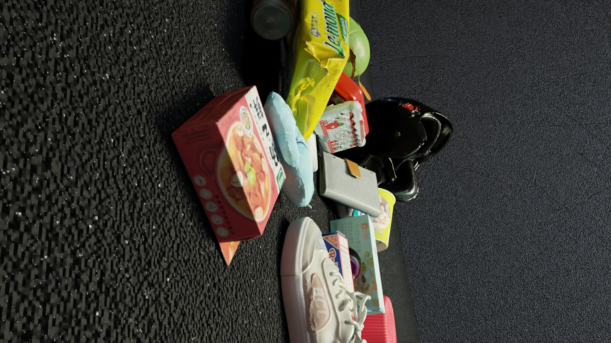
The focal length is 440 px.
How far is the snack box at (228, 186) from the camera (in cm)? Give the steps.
Edges: (207, 104), (262, 233)
Physical span ~ 12.8 cm
Apparent span = sqrt((262 - 207)**2 + (233 - 104)**2) = 140 px
Depth = focal length * physical span / apparent span = 440 * 12.8 / 140 = 40.2 cm
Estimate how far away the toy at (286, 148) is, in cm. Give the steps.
Edges: (276, 92), (302, 207)
Physical span ~ 13.7 cm
Apparent span = sqrt((302 - 276)**2 + (207 - 92)**2) = 118 px
Depth = focal length * physical span / apparent span = 440 * 13.7 / 118 = 51.1 cm
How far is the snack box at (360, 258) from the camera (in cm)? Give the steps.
Edges: (354, 215), (369, 314)
Physical span ~ 17.7 cm
Apparent span = sqrt((369 - 354)**2 + (314 - 215)**2) = 100 px
Depth = focal length * physical span / apparent span = 440 * 17.7 / 100 = 77.9 cm
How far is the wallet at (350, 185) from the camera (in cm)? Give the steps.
Edges: (321, 151), (378, 216)
Physical span ~ 16.2 cm
Apparent span = sqrt((378 - 321)**2 + (216 - 151)**2) = 86 px
Depth = focal length * physical span / apparent span = 440 * 16.2 / 86 = 82.9 cm
